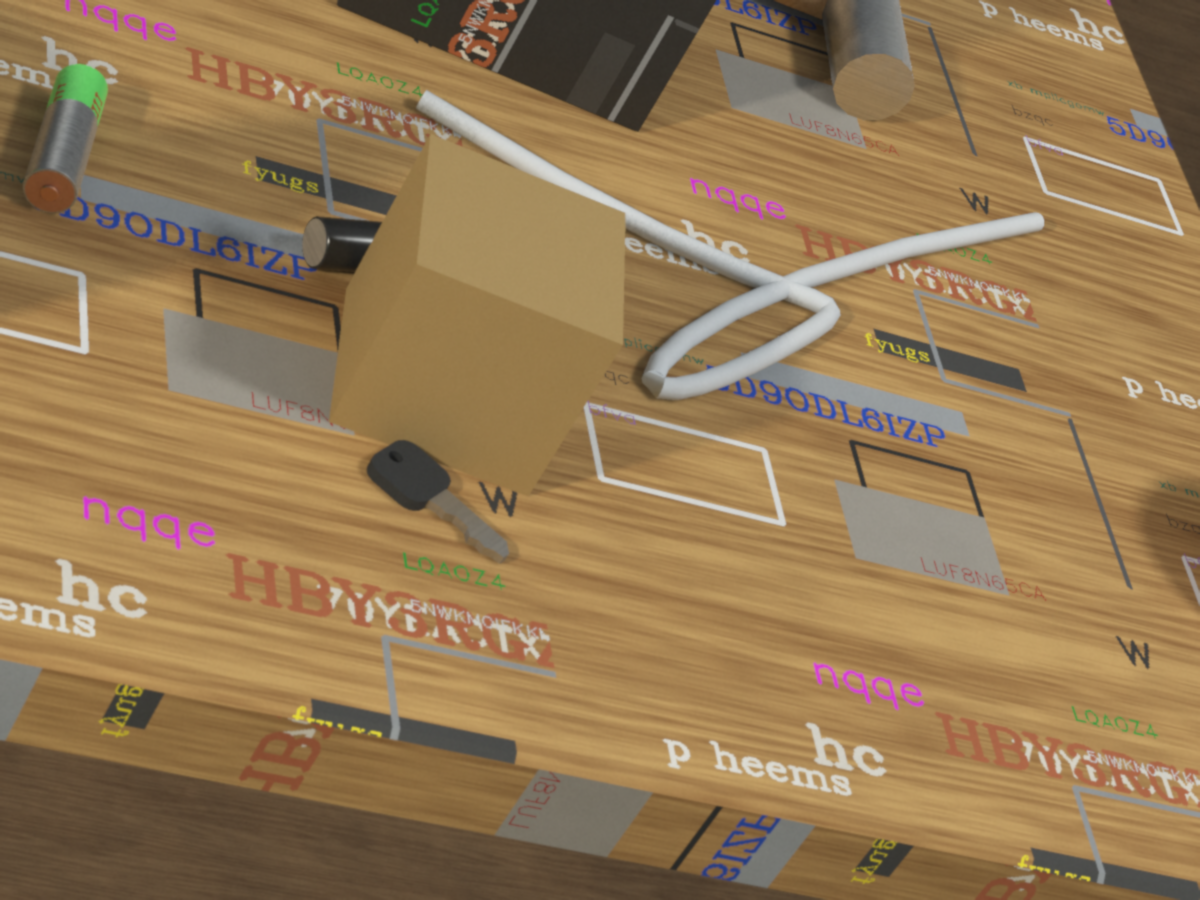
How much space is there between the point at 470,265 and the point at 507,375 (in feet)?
0.10

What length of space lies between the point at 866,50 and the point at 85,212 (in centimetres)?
30.9

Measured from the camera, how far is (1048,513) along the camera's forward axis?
0.93m

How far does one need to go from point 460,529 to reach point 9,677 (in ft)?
0.46

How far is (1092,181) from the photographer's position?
42.83 inches

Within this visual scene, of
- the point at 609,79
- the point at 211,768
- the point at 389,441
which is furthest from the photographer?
the point at 609,79

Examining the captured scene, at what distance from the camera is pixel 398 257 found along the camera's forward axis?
802mm

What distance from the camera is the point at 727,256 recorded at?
939 millimetres

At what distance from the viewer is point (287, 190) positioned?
87.4 cm

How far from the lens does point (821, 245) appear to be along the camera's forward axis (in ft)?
3.21

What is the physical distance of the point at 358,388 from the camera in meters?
0.80

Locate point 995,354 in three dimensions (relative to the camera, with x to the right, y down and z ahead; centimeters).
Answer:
(12.3, -3.0, 98.0)

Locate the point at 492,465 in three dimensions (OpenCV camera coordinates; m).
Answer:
(-0.028, 0.004, 0.819)

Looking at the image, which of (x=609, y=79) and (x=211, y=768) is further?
(x=609, y=79)

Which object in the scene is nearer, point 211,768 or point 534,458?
point 211,768

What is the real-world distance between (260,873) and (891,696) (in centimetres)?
121.5

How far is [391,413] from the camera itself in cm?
80.8

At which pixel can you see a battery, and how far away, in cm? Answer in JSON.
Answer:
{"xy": [65, 139], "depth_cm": 82.1}
